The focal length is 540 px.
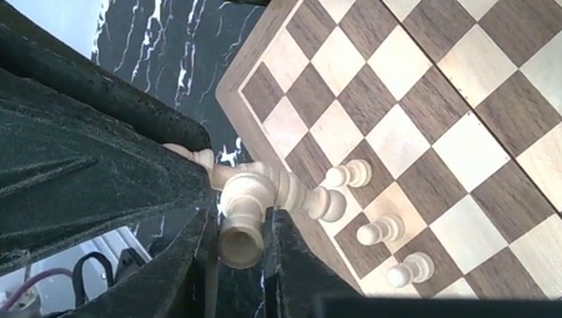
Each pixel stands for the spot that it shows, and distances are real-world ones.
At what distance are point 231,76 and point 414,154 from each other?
15.5 cm

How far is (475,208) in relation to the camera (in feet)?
0.89

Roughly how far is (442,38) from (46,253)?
8.27 inches

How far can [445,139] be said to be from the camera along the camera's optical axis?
0.910 feet

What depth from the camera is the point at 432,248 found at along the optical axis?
11.34 inches

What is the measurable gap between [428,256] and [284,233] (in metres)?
0.19

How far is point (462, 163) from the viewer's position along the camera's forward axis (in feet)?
0.89

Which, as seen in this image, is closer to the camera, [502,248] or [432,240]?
[502,248]

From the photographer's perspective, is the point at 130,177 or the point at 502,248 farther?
the point at 502,248

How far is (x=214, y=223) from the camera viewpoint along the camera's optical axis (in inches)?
5.11

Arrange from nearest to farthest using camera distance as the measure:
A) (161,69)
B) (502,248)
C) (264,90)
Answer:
(502,248) → (264,90) → (161,69)

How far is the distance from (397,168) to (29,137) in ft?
0.68

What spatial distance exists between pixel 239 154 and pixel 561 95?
0.809 ft

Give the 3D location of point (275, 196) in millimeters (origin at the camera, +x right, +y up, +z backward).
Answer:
(-2, -12, -167)

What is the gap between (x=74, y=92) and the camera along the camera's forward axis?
15.5 centimetres

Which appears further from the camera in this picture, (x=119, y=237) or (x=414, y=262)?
(x=119, y=237)

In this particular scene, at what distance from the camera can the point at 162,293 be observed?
0.08 m

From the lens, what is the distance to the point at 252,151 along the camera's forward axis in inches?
14.98

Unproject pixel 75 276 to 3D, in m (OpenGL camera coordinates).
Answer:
(-0.232, -0.132, -0.604)

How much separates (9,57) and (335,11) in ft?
0.69

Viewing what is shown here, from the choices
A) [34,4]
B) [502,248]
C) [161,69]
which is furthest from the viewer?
[34,4]

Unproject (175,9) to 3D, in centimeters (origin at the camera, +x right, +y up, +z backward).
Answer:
(-9.2, 13.1, -47.0)

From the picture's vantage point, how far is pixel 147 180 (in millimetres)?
154
